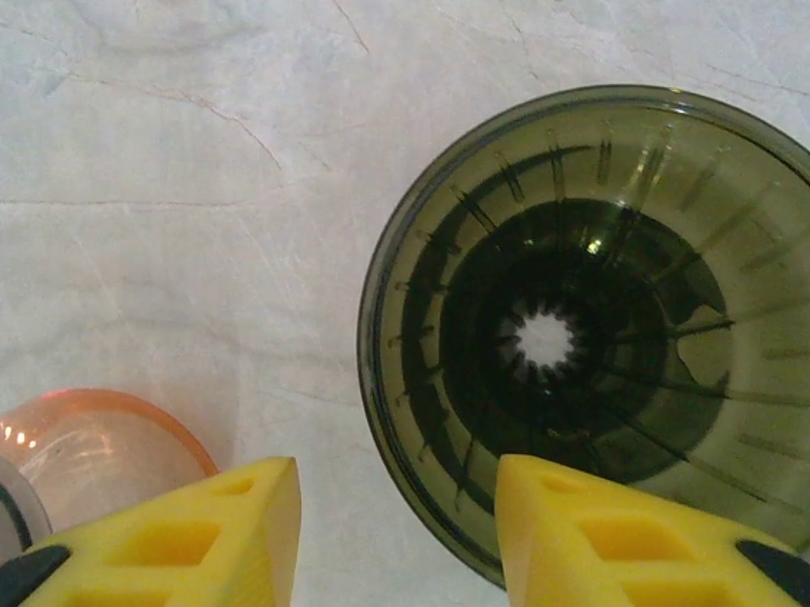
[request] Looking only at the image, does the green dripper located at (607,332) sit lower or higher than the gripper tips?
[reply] Higher.
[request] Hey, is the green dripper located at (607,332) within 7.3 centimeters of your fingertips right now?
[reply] Nope.
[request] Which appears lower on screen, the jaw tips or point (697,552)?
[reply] Point (697,552).
